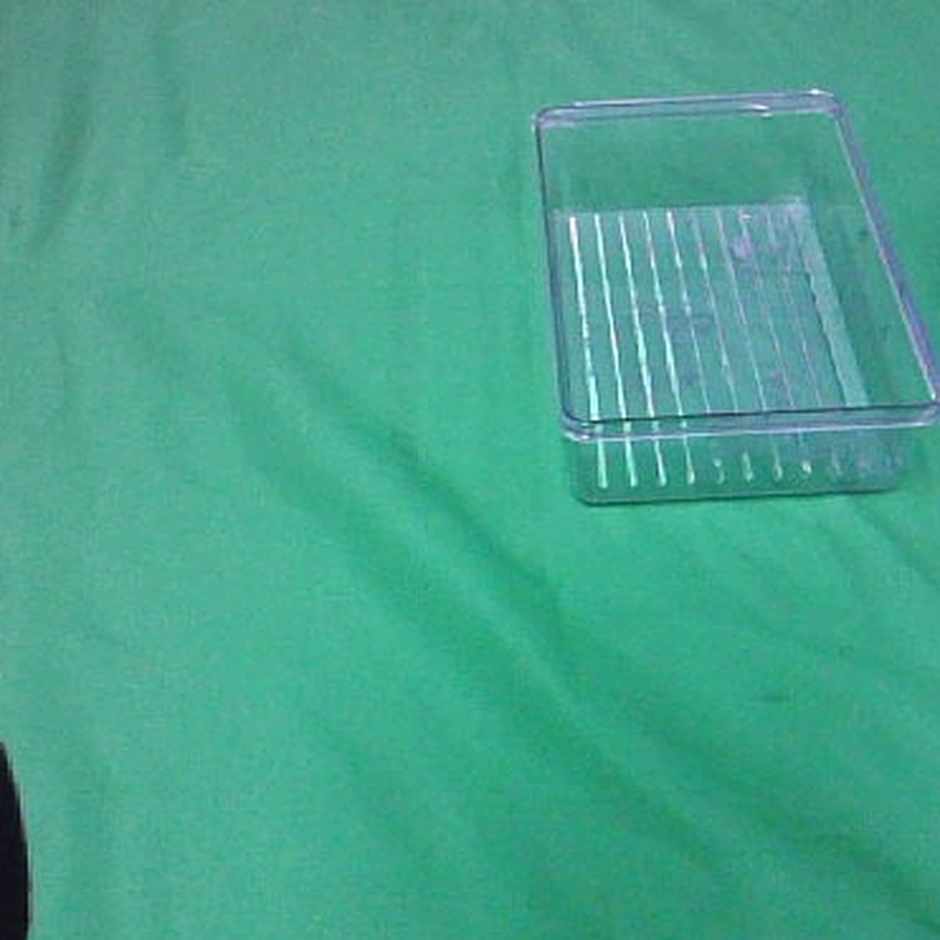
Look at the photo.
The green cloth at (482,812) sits 27.2 cm from the gripper's fingertips.
